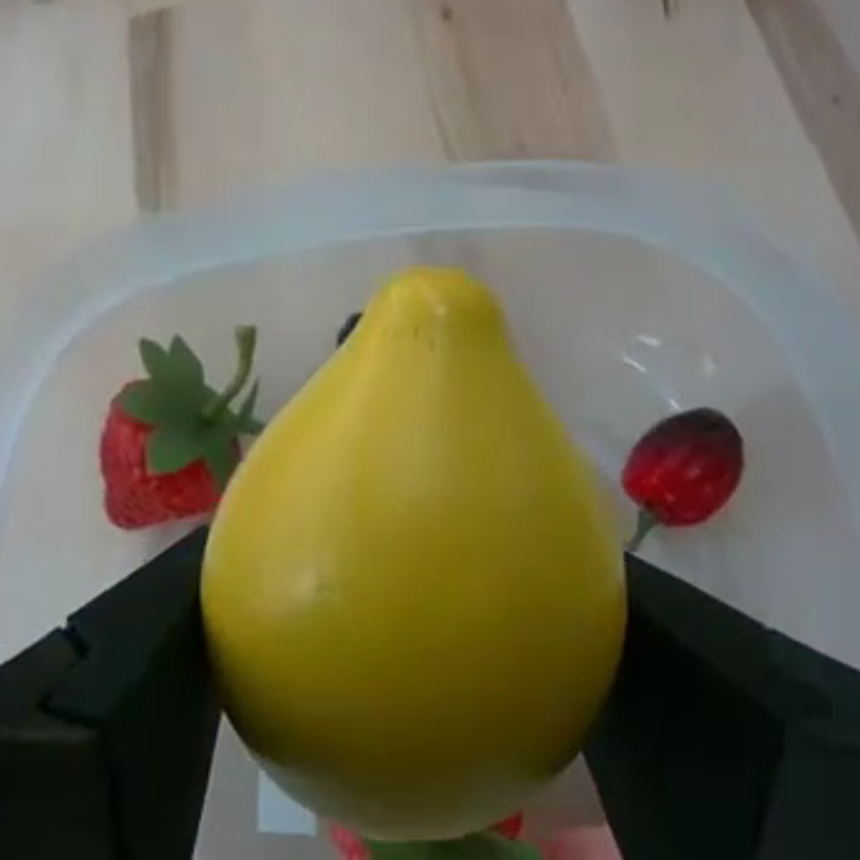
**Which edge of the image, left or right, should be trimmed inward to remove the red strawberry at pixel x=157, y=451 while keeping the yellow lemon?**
left

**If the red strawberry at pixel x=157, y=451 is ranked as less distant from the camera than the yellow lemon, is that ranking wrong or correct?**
wrong

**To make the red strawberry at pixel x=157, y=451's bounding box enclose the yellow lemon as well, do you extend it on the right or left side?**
right

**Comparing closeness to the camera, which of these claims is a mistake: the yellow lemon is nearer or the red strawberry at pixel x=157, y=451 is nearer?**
the red strawberry is nearer

